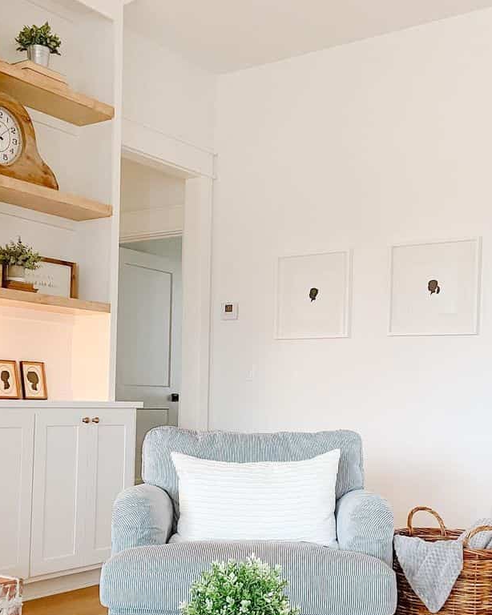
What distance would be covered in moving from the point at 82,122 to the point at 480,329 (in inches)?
89.9

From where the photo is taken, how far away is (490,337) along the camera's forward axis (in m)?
4.47

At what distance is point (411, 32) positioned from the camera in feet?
16.2

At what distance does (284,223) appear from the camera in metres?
5.29

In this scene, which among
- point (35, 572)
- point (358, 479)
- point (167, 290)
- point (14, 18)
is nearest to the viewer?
point (358, 479)

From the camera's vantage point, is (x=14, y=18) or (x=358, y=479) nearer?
(x=358, y=479)

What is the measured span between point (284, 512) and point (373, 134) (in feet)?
9.32

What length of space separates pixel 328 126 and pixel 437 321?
52.9 inches

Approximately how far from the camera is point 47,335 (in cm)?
442

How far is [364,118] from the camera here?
5.05 metres

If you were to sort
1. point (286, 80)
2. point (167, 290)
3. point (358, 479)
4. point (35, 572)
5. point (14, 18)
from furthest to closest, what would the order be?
point (167, 290)
point (286, 80)
point (14, 18)
point (35, 572)
point (358, 479)

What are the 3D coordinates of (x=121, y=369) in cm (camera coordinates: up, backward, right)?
(-47, -658, -93)

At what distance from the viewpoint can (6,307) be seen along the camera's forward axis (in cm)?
421

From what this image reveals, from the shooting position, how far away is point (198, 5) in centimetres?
475

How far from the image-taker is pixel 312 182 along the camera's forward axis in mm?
5202

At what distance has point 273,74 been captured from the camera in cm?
546

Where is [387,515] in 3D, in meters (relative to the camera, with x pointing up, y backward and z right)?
(-0.63, -2.64, 0.43)

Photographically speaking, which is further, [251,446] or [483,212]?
[483,212]

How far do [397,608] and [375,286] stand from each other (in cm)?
244

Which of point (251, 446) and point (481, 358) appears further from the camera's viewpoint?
point (481, 358)

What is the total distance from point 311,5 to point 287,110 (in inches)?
30.5

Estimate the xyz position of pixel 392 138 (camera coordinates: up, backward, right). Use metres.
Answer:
(0.92, -4.93, 0.80)

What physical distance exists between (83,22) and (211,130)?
1.22 meters
